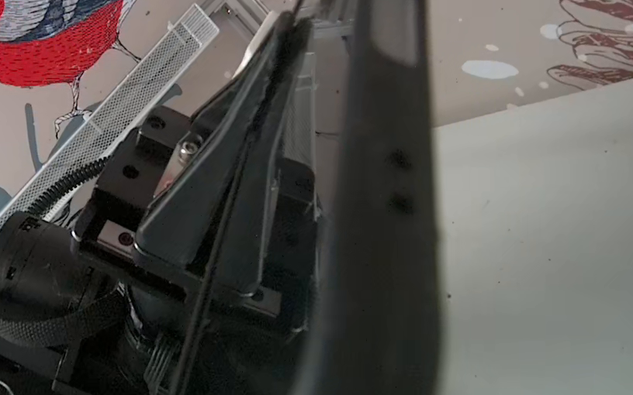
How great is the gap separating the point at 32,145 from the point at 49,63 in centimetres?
12.0

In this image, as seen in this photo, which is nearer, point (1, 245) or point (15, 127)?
point (1, 245)

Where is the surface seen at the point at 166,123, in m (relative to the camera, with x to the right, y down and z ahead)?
(-0.062, -0.029, 0.208)

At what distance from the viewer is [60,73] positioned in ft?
2.385

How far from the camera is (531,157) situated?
610 millimetres

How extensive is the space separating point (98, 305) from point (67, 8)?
0.658m

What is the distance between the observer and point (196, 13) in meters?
0.727

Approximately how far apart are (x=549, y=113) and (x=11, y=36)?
70.0cm

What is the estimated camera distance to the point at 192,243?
17.1 cm

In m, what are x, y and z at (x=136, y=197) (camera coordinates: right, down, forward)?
(-0.069, 0.000, 0.193)

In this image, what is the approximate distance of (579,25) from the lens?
0.608 m

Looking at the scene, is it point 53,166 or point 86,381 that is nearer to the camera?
point 86,381

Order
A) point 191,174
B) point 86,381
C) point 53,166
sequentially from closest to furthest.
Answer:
point 191,174 → point 86,381 → point 53,166

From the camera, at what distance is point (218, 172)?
0.162 metres

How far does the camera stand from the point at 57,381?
242mm

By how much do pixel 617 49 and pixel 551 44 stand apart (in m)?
0.057

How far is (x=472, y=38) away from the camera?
2.267 ft

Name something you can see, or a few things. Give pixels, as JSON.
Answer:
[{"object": "case", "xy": [364, 269]}]
